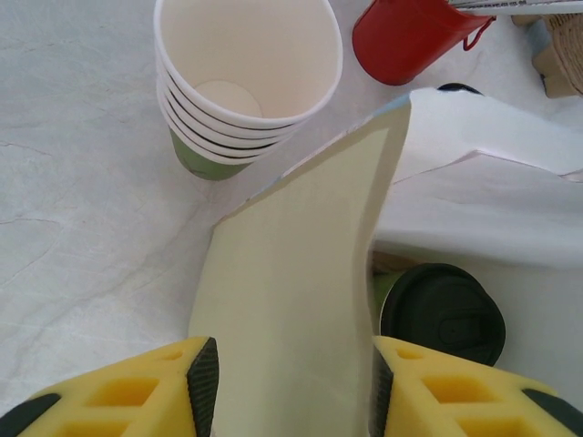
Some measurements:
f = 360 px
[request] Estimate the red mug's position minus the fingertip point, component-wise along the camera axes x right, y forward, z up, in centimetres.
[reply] 11.3, 23.6, 20.4
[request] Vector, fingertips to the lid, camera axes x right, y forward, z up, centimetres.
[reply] 10.0, 13.8, -2.7
